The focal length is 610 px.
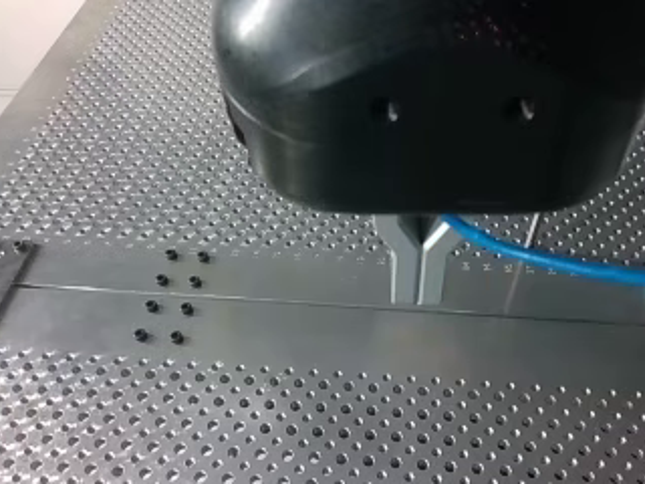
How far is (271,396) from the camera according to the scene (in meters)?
0.486

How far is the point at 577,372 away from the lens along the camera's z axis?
486 millimetres

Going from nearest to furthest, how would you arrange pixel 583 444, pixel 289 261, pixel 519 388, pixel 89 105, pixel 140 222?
pixel 583 444 < pixel 519 388 < pixel 289 261 < pixel 140 222 < pixel 89 105

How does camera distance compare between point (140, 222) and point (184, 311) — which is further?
point (140, 222)

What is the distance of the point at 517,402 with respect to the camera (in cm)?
47.1

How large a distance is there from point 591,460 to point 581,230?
0.238 m

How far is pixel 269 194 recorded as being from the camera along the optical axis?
649 mm

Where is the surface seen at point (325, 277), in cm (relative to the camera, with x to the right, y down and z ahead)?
(0.3, 3.3, 56.5)

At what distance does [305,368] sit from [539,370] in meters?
0.192

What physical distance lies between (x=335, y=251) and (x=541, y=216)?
0.197 metres

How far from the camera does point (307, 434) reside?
46.2 cm

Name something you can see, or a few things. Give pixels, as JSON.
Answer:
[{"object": "cable", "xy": [583, 267]}]

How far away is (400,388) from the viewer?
1.596ft

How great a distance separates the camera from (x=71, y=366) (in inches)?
20.24

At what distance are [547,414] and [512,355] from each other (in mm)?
56

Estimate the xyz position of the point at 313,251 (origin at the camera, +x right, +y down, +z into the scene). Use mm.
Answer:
(-9, 9, 587)

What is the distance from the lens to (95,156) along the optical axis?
0.693 m

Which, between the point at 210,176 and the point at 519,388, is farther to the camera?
the point at 210,176
